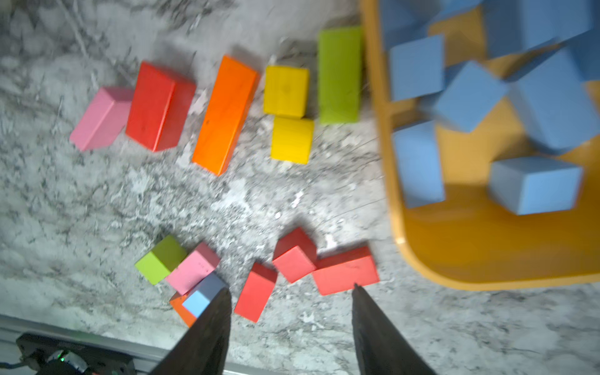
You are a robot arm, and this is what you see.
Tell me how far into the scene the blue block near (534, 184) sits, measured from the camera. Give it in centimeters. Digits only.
14.1
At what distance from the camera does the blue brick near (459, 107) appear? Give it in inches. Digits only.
5.2
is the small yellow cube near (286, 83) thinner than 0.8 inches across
Nope
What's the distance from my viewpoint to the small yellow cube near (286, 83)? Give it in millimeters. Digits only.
149
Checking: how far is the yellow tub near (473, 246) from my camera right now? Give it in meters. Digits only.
0.155
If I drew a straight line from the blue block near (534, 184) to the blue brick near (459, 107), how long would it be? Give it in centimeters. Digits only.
7.4
